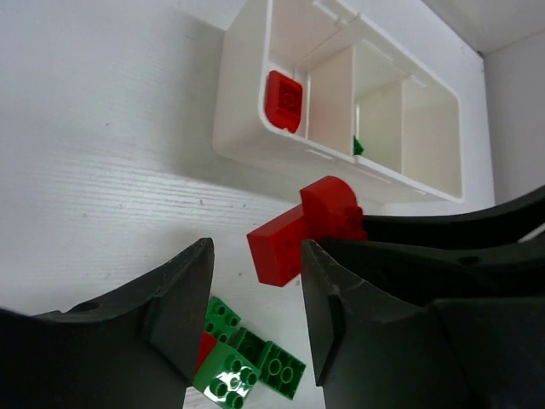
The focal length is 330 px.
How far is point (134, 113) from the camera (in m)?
0.257
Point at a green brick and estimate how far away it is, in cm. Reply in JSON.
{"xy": [226, 378], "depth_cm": 20.6}
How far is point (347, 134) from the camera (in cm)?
31.1
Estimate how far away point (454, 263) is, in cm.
14.6
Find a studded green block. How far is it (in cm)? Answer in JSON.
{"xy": [283, 370], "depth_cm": 28.0}
